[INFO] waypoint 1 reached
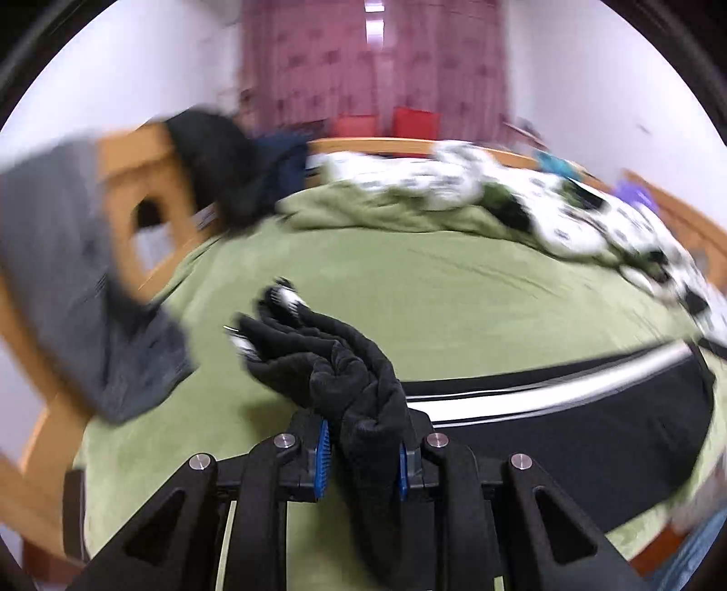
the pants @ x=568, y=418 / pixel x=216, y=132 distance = 96 centimeters
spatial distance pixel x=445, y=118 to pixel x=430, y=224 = 186 centimeters
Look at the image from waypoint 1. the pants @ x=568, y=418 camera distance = 25 centimeters
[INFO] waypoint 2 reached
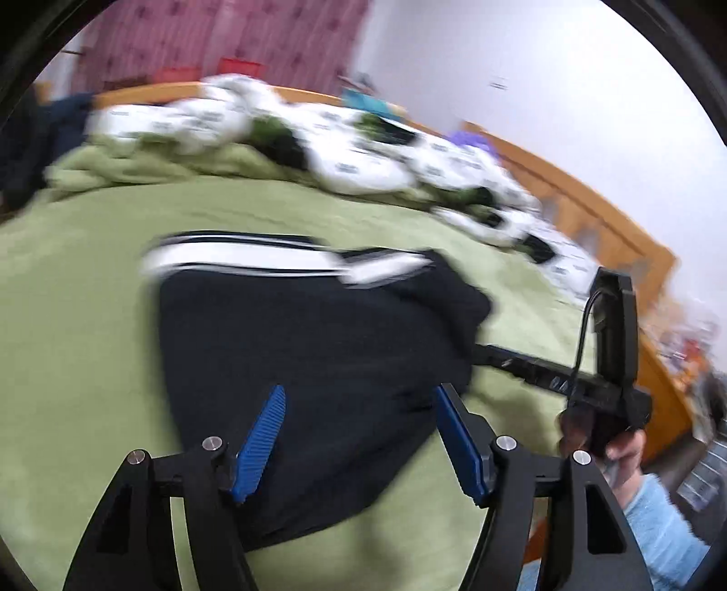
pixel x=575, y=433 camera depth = 17 centimeters
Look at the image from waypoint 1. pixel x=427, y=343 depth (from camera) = 41 centimeters
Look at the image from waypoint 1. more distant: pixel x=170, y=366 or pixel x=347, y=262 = pixel x=347, y=262
